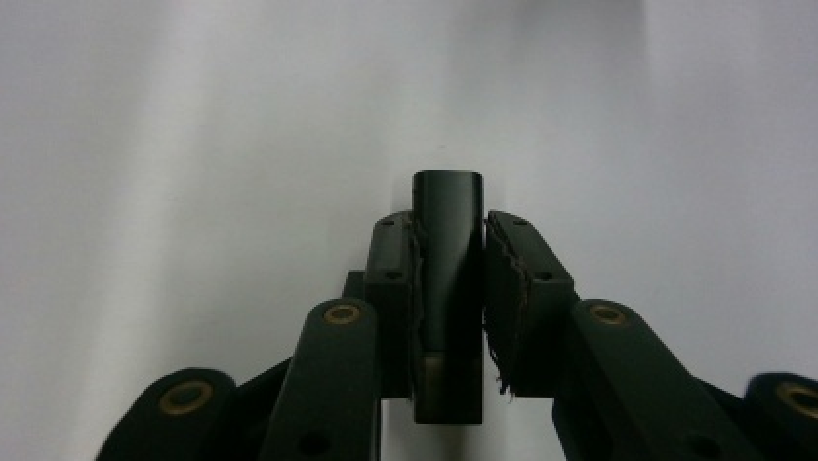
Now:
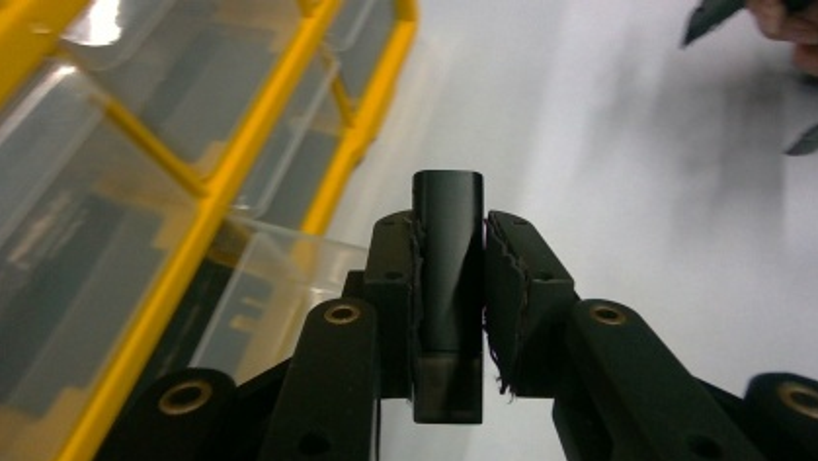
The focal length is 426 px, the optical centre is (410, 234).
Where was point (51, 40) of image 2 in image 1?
out of view
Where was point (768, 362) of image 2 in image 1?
hidden
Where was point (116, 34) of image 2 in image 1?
out of view
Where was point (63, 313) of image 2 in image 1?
out of view
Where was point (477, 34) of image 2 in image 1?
out of view
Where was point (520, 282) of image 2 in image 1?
on the gripper
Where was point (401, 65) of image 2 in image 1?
out of view
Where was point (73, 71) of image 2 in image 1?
out of view
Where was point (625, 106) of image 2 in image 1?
out of view
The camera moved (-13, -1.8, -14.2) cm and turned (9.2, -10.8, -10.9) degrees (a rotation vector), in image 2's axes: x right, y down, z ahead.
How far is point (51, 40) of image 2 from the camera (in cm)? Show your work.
Match in image 1: out of view, so can't triangulate
Depth ≈ 11.6 cm
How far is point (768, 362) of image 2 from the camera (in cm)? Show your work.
Match in image 1: hidden, so can't triangulate
Depth ≈ 24.5 cm
